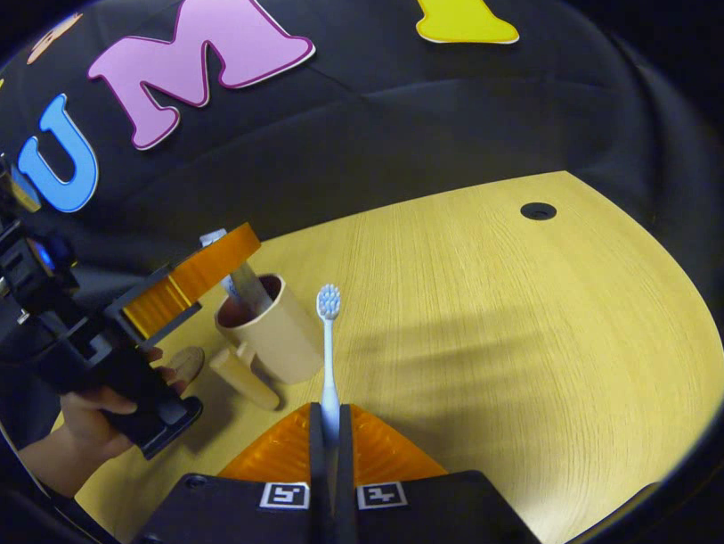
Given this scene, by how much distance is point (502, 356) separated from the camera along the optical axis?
0.20m

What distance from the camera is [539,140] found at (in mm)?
372

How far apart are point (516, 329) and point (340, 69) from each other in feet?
1.36

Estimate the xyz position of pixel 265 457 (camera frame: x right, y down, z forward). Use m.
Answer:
(-0.033, 0.078, 0.080)

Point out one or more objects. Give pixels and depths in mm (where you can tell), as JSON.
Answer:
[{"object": "blue-white toothbrush", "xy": [328, 347]}, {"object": "wooden table", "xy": [513, 329], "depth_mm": 220}, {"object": "toothpaste", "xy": [244, 277], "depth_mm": 233}, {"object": "round brown coaster", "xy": [188, 363], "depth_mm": 331}, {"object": "cup", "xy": [281, 342], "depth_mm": 227}]

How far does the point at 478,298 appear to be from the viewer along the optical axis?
264mm

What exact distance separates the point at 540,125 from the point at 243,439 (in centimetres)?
63.5

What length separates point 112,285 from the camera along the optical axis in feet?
2.08

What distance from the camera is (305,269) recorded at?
1.398 feet

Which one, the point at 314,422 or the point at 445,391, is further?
the point at 445,391

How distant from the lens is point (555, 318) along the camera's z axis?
0.21m

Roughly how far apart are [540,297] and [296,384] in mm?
255

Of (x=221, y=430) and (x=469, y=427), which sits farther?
(x=221, y=430)

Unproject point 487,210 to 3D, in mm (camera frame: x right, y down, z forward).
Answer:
(185, -102, 381)

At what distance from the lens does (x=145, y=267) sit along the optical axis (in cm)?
64.3

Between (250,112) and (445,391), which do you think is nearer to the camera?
(445,391)

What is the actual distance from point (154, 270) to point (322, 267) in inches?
22.76

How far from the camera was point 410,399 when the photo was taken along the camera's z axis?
20.5cm
